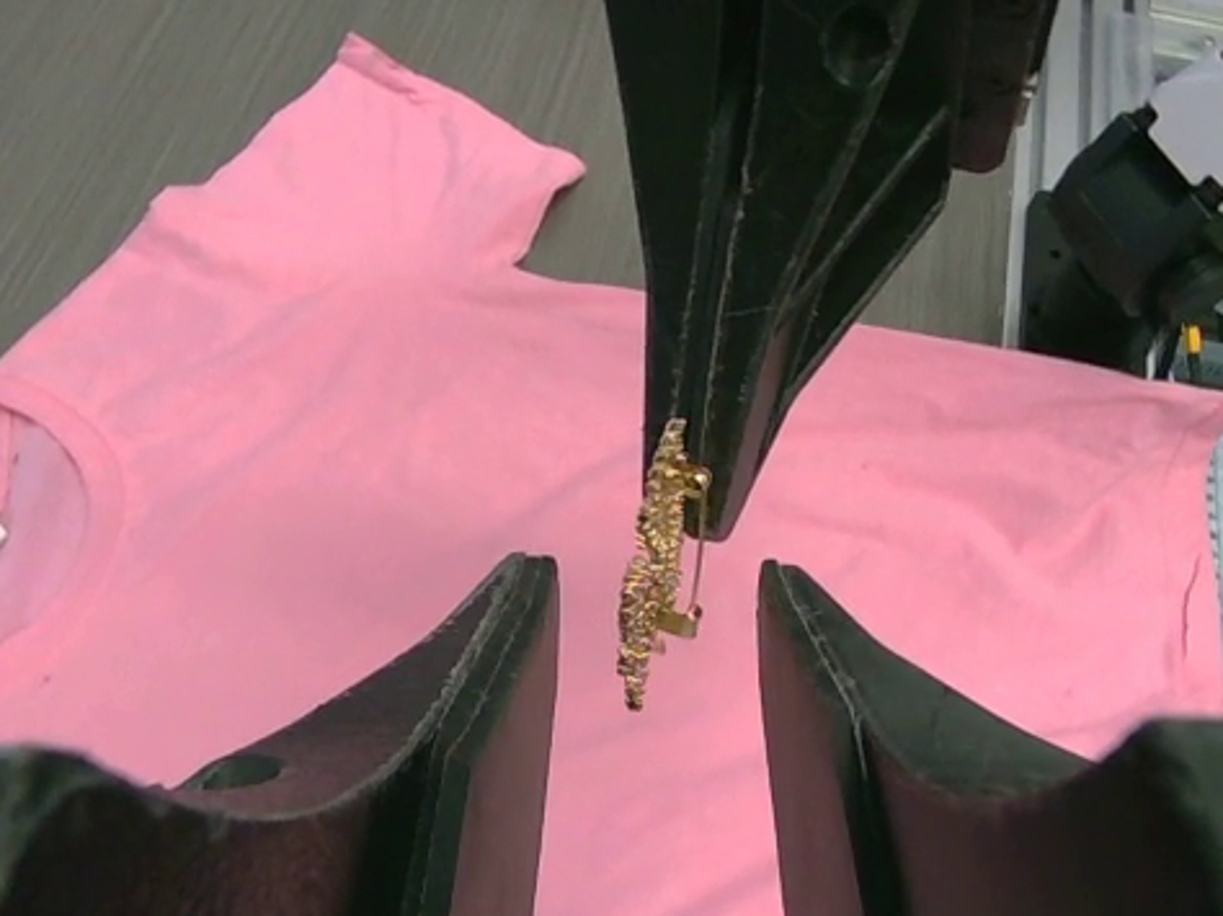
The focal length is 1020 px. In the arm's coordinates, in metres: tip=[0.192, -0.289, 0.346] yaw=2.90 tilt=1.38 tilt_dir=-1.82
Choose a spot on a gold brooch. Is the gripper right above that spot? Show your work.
Gold brooch: pixel (651, 615)
Spot straight below the gripper: (655, 578)
Offset right in the image ≈ -0.001 m
Offset up in the image ≈ -0.004 m
Image right, in the arm's axes = (cos(yaw), sin(yaw)) = (cos(2.90), sin(2.90)) = (-0.971, 0.239)
Image up, in the arm's axes = (-sin(yaw), cos(yaw)) = (-0.239, -0.971)
Move = offset right · image right + offset up · image up = -0.001 · (-0.971, 0.239) + (-0.004) · (-0.239, -0.971) = (0.002, 0.004) m
Goal = tip + move = (0.192, -0.289) + (0.002, 0.004) = (0.194, -0.285) m
Distance to move = √(0.002² + 0.004²) = 0.004 m
Lined up (within 0.02 m)? 0.004 < 0.02, so yes
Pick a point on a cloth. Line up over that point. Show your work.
Cloth: pixel (310, 403)
Spot straight below the gripper: (655, 578)
Offset right in the image ≈ -0.171 m
Offset up in the image ≈ 0.222 m
Image right, in the arm's axes = (cos(yaw), sin(yaw)) = (cos(2.90), sin(2.90)) = (-0.971, 0.239)
Image up, in the arm's axes = (-sin(yaw), cos(yaw)) = (-0.239, -0.971)
Move = offset right · image right + offset up · image up = -0.171 · (-0.971, 0.239) + 0.222 · (-0.239, -0.971) = (0.113, -0.256) m
Goal = tip + move = (0.192, -0.289) + (0.113, -0.256) = (0.305, -0.545) m
Distance to move = √(0.113² + (-0.256)²) = 0.280 m
Lined up before moving (within 0.02 m)? 0.280 ≥ 0.02, so no
